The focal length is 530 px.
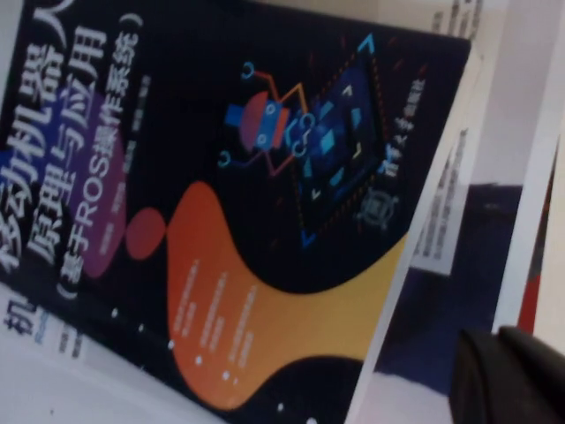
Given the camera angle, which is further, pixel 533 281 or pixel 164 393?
pixel 164 393

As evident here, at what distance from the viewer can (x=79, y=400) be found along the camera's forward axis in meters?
0.30

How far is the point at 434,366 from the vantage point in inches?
8.36

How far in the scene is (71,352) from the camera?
12.01 inches

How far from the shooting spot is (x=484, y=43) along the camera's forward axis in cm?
20.8

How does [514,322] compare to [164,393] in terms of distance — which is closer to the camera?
[514,322]

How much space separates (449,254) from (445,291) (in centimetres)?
1.5

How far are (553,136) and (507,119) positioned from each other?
17 mm

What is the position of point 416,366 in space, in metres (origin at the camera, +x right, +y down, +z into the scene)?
(0.056, 0.057, 0.216)

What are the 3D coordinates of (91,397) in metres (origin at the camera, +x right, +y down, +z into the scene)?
(-0.104, 0.096, 0.299)

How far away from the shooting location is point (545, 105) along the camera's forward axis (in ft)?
0.65

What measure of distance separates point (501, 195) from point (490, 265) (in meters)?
0.03

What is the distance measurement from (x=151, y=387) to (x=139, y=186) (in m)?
0.10

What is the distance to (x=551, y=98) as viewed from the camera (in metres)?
0.20

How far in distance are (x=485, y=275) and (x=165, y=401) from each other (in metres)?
0.17

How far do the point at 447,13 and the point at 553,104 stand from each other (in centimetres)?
5.5

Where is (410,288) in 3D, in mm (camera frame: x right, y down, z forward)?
(54, 25, 218)

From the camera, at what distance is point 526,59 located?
0.658 feet

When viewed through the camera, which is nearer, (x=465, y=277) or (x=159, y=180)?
(x=465, y=277)

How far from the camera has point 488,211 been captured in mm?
205

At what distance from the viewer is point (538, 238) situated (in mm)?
199
